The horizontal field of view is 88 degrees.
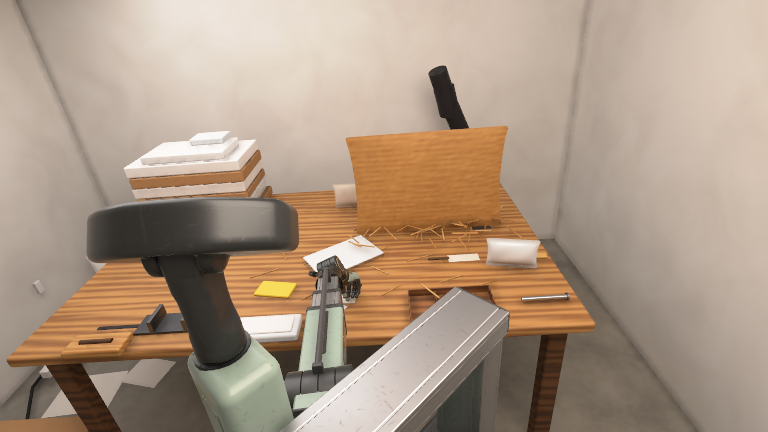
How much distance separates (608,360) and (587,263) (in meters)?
0.72

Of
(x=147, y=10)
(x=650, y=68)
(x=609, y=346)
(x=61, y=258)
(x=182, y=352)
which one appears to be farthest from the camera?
(x=61, y=258)

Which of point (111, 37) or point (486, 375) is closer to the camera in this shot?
point (486, 375)

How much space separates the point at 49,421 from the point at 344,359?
1.67 metres

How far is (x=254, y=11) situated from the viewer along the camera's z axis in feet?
7.85

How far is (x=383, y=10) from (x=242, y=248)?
236.4cm

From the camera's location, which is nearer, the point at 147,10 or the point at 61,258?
the point at 147,10

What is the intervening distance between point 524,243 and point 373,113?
4.926 feet

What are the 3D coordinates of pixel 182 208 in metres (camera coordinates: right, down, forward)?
(-0.194, -0.007, 0.387)

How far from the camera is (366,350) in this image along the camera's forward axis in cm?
226.5

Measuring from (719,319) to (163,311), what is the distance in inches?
83.70

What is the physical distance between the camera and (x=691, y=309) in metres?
1.72

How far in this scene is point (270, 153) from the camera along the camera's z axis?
280.3 cm

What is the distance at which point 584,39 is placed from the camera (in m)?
2.47

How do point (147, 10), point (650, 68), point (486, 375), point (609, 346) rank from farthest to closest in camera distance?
point (147, 10) > point (609, 346) > point (650, 68) > point (486, 375)

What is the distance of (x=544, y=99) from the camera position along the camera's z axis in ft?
8.70

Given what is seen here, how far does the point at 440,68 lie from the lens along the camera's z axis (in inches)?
89.70

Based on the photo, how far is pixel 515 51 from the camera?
2512 mm

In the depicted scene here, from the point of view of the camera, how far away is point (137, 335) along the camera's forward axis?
142.2cm

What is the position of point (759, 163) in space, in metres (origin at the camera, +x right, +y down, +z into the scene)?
(1.267, -0.177, 1.358)

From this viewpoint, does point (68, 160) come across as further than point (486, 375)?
Yes

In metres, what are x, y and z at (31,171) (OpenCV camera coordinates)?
(-2.084, -0.263, 2.379)

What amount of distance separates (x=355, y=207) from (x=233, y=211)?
1.81m
